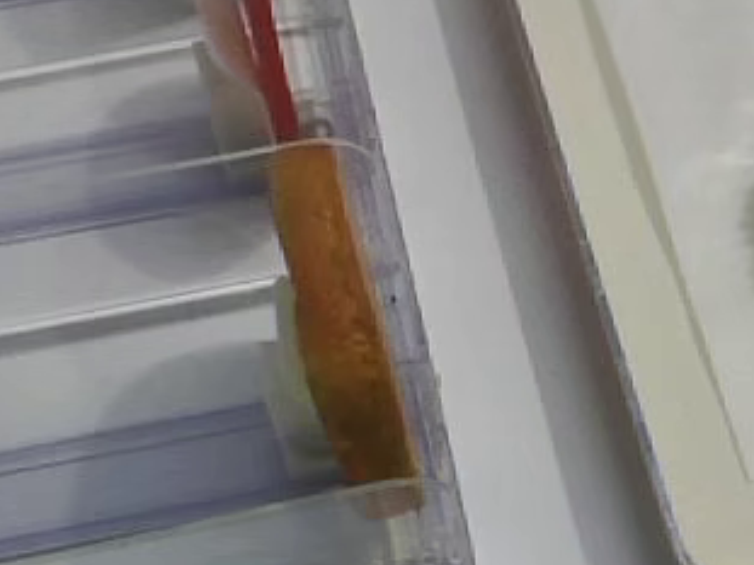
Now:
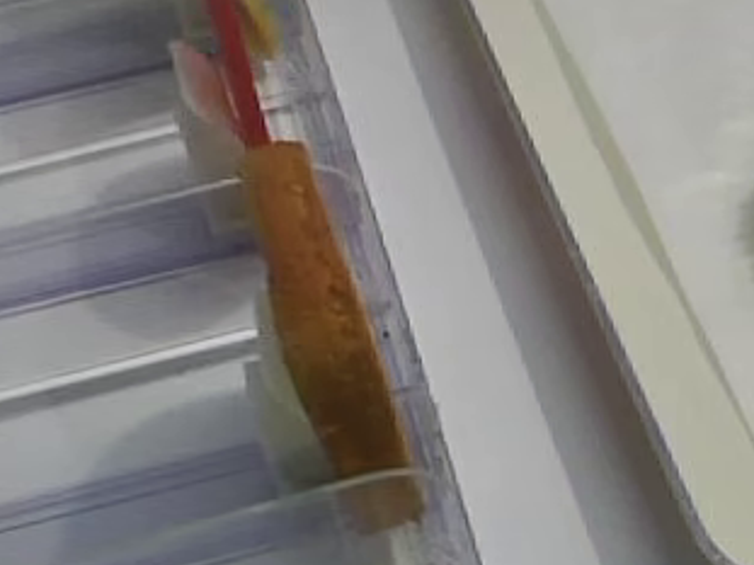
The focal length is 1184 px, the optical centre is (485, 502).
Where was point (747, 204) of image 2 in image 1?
[753, 190]
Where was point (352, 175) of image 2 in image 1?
[367, 126]
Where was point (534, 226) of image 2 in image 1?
[544, 192]
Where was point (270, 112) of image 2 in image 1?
[286, 35]
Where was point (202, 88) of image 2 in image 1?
[222, 33]
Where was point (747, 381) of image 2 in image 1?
[735, 380]
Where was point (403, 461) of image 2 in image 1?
[410, 470]
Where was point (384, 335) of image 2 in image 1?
[391, 300]
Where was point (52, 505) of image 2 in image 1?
[66, 449]
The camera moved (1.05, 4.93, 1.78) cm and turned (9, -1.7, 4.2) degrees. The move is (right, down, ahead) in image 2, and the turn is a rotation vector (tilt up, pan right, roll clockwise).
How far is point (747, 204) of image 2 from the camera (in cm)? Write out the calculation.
Same point in image 1: (753, 190)
Lens distortion: small
With the camera's turn undone = (753, 190) rotated by (-9, 1.7, -4.2) degrees = (765, 362)
Parallax in y = 362 - 204 = 158 px
Pixels from centre = 362 - 502 = -140 px
Depth = (focal length · move down - pixels from centre · move ahead) / parallax = (1184 · 4.93 - (-140) · 1.78) / 158 = (5837.12 - (-249.2)) / 158 = 6086.32 / 158 = 38.5 cm
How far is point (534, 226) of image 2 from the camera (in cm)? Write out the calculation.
Same point in image 1: (544, 192)
Lens distortion: small
With the camera's turn undone = (544, 192) rotated by (-9, 1.7, -4.2) degrees = (562, 379)
Parallax in y = 379 - 226 = 153 px
Pixels from centre = 379 - 502 = -123 px
Depth = (focal length · move down - pixels from centre · move ahead) / parallax = (1184 · 4.93 - (-123) · 1.78) / 153 = (5837.12 - (-218.94)) / 153 = 6056.06 / 153 = 39.6 cm
